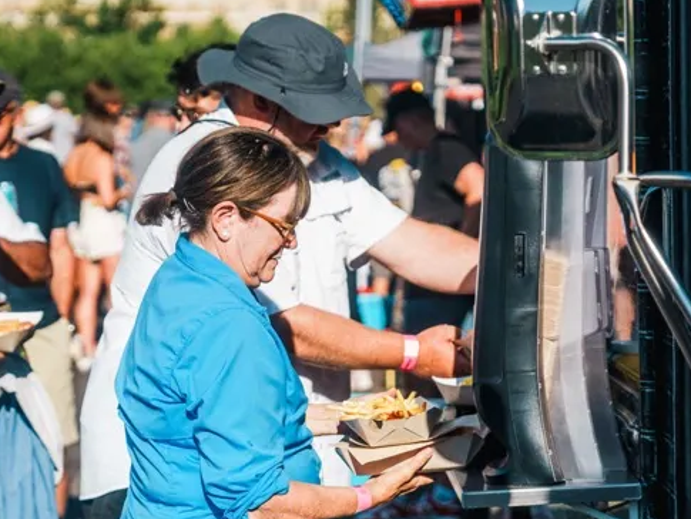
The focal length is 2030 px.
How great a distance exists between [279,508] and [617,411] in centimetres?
87

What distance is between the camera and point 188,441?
385cm

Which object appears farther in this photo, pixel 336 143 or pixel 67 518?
pixel 336 143

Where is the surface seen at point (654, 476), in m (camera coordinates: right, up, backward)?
(0.62, -0.44, -4.10)

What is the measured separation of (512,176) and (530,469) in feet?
1.87

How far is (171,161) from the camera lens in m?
4.89

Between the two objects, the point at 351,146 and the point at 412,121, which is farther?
the point at 351,146

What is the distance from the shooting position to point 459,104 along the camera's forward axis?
1305 centimetres

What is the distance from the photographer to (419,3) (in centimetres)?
962

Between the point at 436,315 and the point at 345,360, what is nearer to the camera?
the point at 345,360

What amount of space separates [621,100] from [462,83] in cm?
1132

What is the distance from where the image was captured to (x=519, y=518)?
31.9ft

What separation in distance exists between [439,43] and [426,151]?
353cm

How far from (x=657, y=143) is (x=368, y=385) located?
757 cm

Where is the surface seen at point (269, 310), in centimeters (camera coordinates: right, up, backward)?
(-18, -12, -482)

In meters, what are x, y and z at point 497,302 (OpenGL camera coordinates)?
(0.29, -0.08, -3.90)

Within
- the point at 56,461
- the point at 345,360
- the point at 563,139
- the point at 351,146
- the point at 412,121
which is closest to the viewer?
the point at 563,139

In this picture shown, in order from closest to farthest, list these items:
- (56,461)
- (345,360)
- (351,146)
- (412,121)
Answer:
(345,360), (56,461), (412,121), (351,146)

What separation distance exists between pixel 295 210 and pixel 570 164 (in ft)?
1.88

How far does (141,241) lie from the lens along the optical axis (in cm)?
473

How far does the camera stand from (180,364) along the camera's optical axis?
3780 mm

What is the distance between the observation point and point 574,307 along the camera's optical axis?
416 centimetres

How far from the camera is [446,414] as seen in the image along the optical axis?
4.38 metres
